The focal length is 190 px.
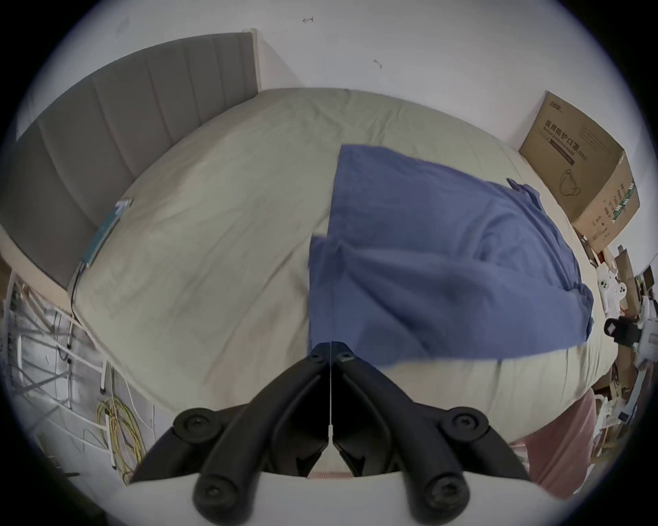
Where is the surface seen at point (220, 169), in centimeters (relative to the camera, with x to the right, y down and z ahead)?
(-18.9, -16.5, 28.0)

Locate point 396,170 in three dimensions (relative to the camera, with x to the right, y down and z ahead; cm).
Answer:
(11.2, -15.5, 28.8)

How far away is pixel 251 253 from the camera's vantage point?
0.638ft

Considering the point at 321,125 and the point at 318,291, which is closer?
the point at 318,291

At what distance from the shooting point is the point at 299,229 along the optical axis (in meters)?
0.21

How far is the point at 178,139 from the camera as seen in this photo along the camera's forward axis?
38.6cm

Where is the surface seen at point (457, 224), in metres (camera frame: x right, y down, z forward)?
(0.180, -0.056, 0.234)

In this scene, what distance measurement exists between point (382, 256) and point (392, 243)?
0.097 ft

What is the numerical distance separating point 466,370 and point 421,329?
6.9 cm

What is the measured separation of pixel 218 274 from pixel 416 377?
21.3cm

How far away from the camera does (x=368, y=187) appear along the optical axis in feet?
0.84

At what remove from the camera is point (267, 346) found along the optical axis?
148 mm

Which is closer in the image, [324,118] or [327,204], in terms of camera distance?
[327,204]

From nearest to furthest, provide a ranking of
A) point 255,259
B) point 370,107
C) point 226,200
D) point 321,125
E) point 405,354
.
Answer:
point 405,354 < point 255,259 < point 226,200 < point 321,125 < point 370,107

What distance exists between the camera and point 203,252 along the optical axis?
0.634 ft

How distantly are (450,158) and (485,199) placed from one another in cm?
13.7

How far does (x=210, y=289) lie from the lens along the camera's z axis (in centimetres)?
17.2

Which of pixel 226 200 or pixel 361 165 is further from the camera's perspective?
pixel 361 165

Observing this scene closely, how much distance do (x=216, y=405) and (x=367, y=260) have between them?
192 mm

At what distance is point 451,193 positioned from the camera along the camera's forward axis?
272mm

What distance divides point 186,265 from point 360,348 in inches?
7.98

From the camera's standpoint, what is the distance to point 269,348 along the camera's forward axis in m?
0.15

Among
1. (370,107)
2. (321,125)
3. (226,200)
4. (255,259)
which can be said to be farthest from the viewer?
(370,107)
